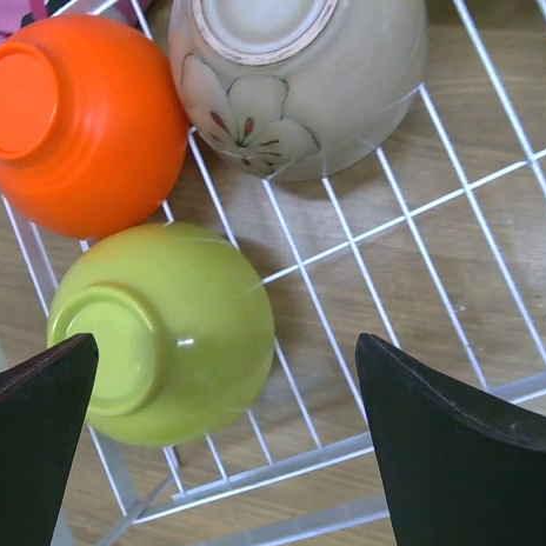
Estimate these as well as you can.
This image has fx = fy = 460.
Sliding the tan flowered bowl at (299,72) over to the upside-down lime-green bowl at (165,328) would move it in the image in this vertical direction: down.
Measured along the camera's axes, the move that sends the upside-down lime-green bowl at (165,328) to where the orange bowl at (71,118) is comes to 4.1 centimetres to the left, 8.6 centimetres up and 1.1 centimetres forward.
From the camera's view, relative to the tan flowered bowl at (299,72), the upside-down lime-green bowl at (165,328) is on the left.
